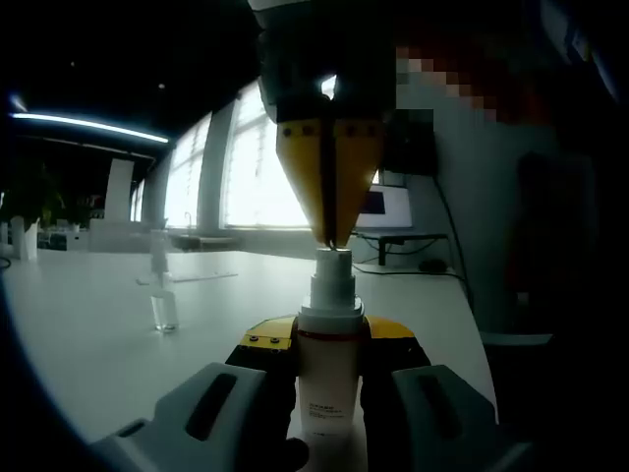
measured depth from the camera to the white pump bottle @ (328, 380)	79 mm
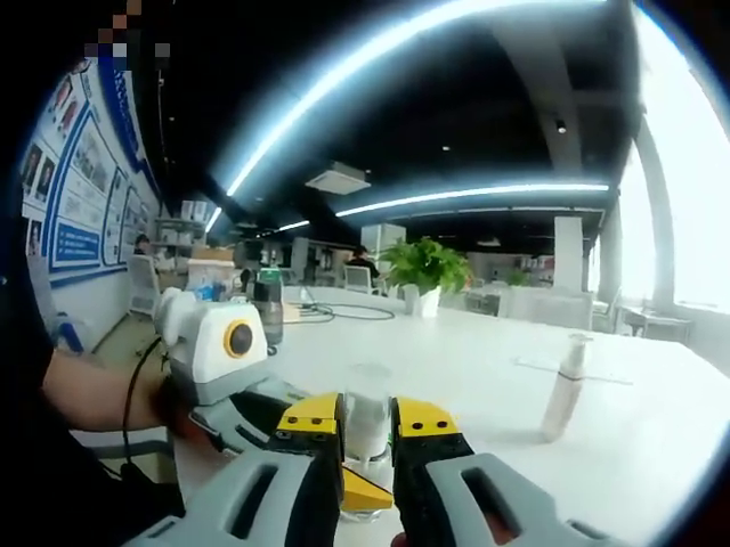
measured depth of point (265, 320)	462 mm
